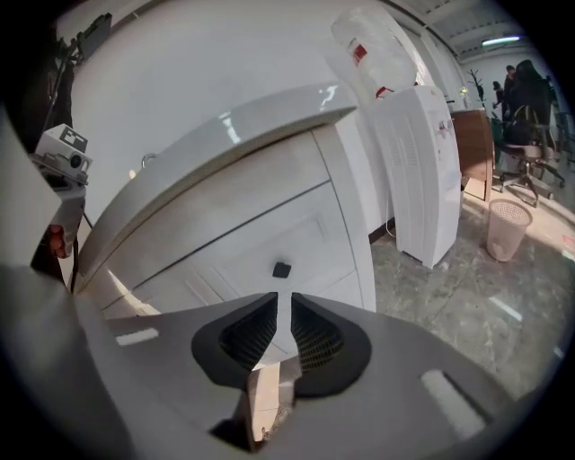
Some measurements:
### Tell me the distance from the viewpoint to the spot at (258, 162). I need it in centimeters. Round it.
Approximately 20 cm.

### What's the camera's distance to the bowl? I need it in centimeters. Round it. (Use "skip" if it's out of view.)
skip

